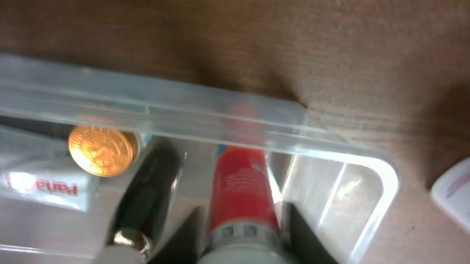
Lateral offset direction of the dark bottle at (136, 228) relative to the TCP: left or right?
Left.

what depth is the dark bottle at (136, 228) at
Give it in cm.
13.8cm.

